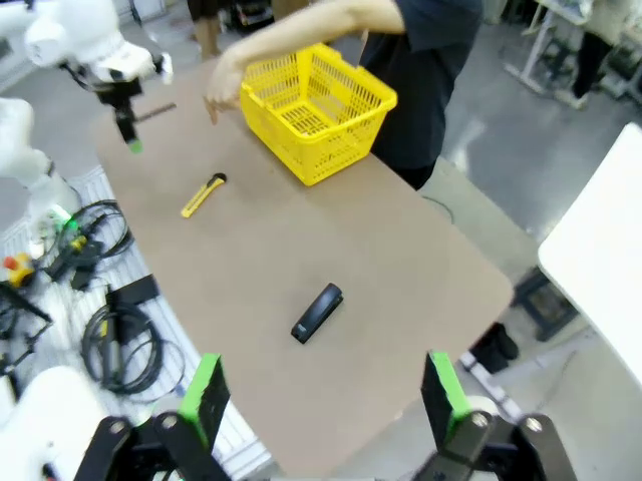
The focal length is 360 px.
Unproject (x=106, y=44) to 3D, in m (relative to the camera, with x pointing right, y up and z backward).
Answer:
(-0.343, 0.327, -0.443)

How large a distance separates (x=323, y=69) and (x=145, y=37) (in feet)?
10.369

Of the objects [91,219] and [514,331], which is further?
[514,331]

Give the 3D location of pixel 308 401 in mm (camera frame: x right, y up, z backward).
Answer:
(-23, -266, -598)

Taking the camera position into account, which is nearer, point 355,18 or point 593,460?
point 355,18

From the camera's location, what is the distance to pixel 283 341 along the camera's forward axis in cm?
65.3

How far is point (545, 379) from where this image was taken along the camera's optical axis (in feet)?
4.949

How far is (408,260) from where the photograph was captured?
0.745 meters

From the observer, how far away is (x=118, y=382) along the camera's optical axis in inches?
27.24

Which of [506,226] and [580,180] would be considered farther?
[580,180]

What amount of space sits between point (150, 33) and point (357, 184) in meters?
3.396

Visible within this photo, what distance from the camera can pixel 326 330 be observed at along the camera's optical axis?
2.182 ft

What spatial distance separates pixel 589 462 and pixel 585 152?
2.339 meters

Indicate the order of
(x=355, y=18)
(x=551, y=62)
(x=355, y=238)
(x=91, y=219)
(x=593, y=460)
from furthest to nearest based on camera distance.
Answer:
1. (x=551, y=62)
2. (x=593, y=460)
3. (x=91, y=219)
4. (x=355, y=238)
5. (x=355, y=18)

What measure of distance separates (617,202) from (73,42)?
1.441 meters

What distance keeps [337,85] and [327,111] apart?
0.100m

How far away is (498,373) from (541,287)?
0.478 m

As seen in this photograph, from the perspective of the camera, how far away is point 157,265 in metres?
0.720

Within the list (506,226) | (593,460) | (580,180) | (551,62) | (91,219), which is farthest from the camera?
(551,62)

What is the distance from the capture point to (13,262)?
0.763 meters

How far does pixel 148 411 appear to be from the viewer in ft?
2.250

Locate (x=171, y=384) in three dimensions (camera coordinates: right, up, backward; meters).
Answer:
(-0.339, -0.305, -0.734)

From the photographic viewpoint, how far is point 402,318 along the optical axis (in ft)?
2.236
